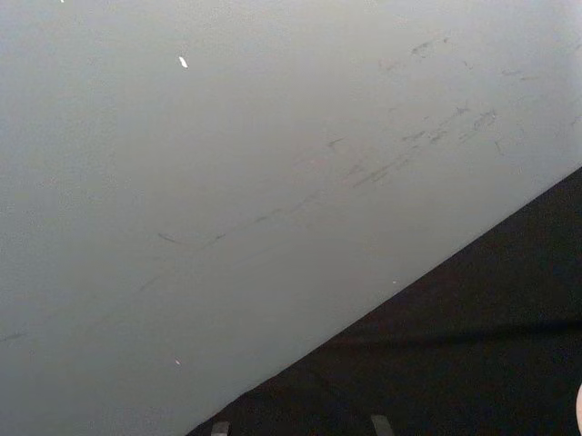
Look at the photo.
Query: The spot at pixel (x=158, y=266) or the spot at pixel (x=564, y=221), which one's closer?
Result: The nearer one is the spot at pixel (x=158, y=266).
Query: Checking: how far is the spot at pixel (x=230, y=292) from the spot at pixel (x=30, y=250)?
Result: My estimate is 8.1 inches.
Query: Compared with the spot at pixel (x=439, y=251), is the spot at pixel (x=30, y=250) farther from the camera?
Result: No
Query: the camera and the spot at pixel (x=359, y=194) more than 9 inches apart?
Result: Yes
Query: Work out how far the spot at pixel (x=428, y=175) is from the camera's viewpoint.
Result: Maybe 19.2 inches.
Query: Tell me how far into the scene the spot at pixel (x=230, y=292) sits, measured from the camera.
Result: The camera is 16.5 inches from the spot at pixel (x=230, y=292).
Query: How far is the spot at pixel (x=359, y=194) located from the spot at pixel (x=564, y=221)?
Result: I'd say 11.6 inches.
